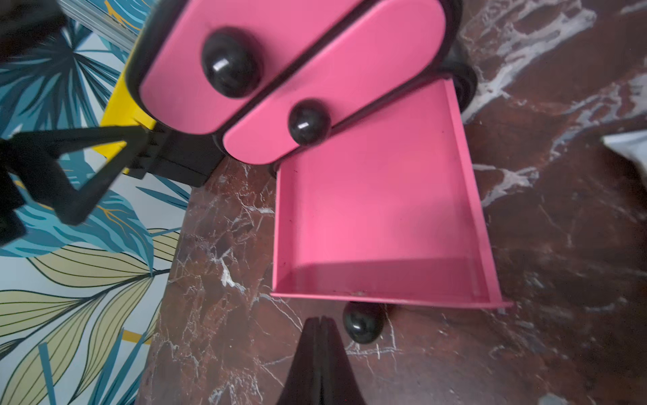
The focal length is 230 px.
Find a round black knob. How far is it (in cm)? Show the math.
Position in the image: (232, 65)
Edges: (202, 69), (258, 57)
Size in pixels = sqrt((258 - 202)^2 + (69 - 57)^2) = 57 px
True size ≈ 2.7 cm
Distance from the camera = focal length * true size / size in pixels = 230 * 2.7 / 57 = 10.9 cm
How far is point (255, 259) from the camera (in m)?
0.306
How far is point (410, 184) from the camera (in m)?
0.180
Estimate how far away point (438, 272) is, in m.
0.157
